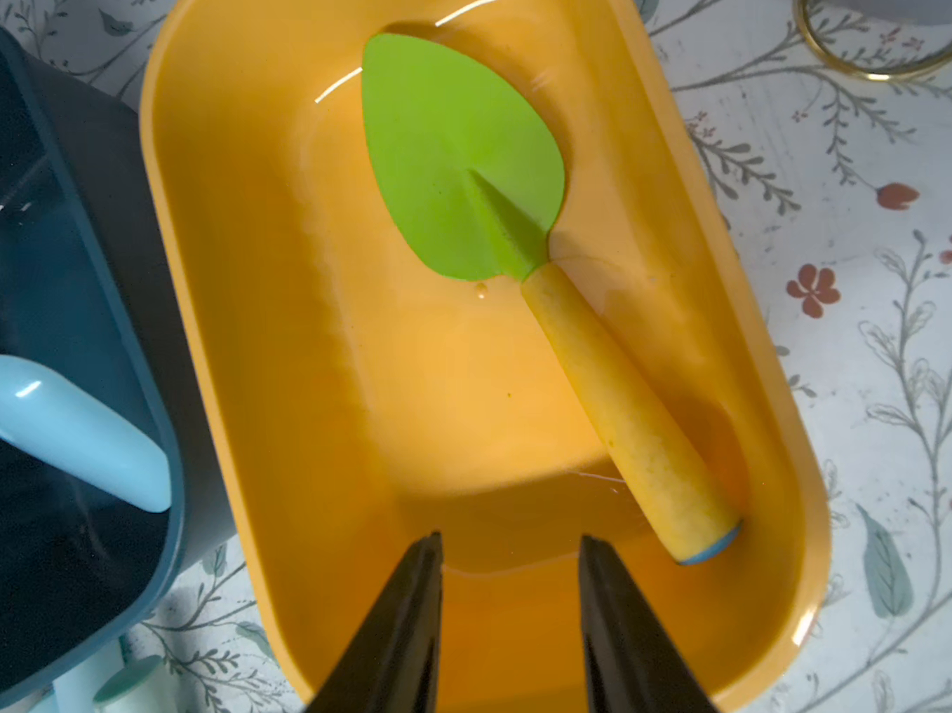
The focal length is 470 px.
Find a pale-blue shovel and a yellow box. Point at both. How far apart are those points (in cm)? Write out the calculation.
Pale-blue shovel: at (59, 424), depth ≈ 18.8 cm
Yellow box: at (243, 322), depth ≈ 17.3 cm
Gap in the image plane ≈ 9.1 cm
Depth gap = 18.8 - 17.3 = 1.5 cm
Straight-line distance = √(gap in the image plane² + depth gap²) = √(9.1² + 1.5²) = 9.2 cm
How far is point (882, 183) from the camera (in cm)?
16.6
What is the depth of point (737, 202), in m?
0.178
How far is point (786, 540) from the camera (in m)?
0.118
